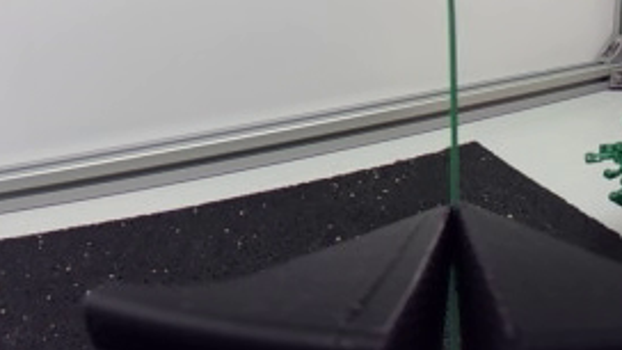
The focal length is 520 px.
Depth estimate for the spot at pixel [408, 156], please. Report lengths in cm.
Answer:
57.6 cm.
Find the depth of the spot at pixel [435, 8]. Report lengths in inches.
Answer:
24.3 in.
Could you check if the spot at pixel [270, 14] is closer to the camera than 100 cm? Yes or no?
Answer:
Yes.
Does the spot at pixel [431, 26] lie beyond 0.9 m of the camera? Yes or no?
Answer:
No.
